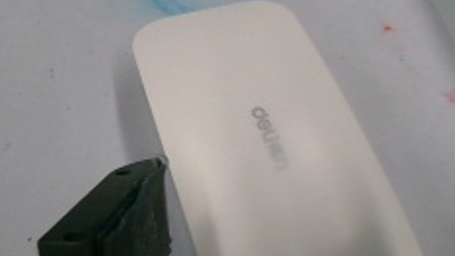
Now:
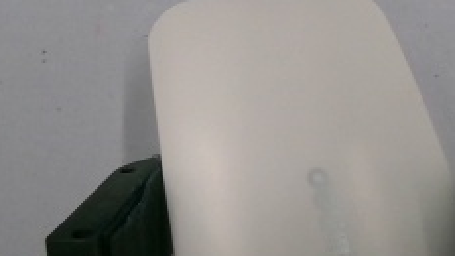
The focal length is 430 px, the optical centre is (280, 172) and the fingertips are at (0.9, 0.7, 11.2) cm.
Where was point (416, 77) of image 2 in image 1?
[327, 63]
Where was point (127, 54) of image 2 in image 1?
[114, 66]
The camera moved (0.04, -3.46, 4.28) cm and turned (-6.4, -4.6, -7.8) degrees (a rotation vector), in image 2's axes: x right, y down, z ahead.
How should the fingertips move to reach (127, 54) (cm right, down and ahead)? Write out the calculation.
Same point in image 1: (114, 66)
Lens distortion: small
Corrected for the turn = (114, 66) rotated by (6.4, 4.6, 7.8) degrees = (166, -3)
Shift in y = -3 − 54 = -57 px
Pixels from centre = -3 − 172 = -175 px
Depth = (focal length × move down − pixels from centre × move ahead) ÷ shift = (430 × (-3.46) − (-175) × 4.28) ÷ (-57) = (-1487.8 − (-749)) ÷ (-57) = -738.8 ÷ (-57) = 13.0 cm
Right of the camera = (x − centre x) × depth ÷ focal length = (127 − 280) × 13.0 ÷ 430 = -4.6 cm
Down from the camera = (y − centre y) × depth ÷ focal length = (54 − 172) × 13.0 ÷ 430 = -3.6 cm
From the fingertips = (right, down, depth) − fingertips = (-4.6, -3.6, 13.0) − (0.9, 0.7, 11.2) = (-5.5, -4.3, 1.8) cm
Is that point where the fingertips would close? no
